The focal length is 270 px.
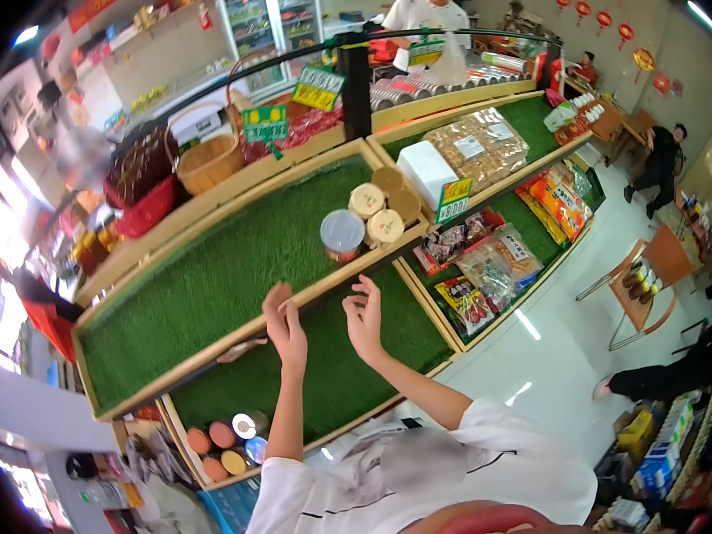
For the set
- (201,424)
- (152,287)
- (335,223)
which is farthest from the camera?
(201,424)

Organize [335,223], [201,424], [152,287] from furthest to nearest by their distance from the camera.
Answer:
[201,424], [152,287], [335,223]

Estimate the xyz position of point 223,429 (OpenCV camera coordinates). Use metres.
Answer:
(-0.454, 0.542, 0.719)

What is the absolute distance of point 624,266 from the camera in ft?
3.473

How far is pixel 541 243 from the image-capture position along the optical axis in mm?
1087

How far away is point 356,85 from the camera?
0.589 metres

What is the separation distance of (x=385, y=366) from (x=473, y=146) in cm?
60.4

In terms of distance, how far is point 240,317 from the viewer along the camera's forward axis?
0.615 m

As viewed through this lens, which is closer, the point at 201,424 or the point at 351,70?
the point at 351,70

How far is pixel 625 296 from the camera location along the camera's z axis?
116.1 cm

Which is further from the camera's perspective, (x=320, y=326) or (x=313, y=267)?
(x=320, y=326)

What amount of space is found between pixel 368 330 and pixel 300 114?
60.1 centimetres

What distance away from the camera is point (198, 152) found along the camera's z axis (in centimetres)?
83.2

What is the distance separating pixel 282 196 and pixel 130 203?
0.455m

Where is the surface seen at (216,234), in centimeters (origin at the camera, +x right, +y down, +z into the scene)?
(-38.1, -8.8, 66.9)

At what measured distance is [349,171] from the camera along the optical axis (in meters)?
0.730

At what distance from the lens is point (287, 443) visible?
1.342 ft

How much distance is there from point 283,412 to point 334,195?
54.0 cm

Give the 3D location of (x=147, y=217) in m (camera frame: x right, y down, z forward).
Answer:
(-0.595, -0.141, 0.599)

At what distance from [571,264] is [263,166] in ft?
7.112

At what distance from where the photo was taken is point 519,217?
1.129 meters

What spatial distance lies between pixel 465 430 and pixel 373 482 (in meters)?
0.162
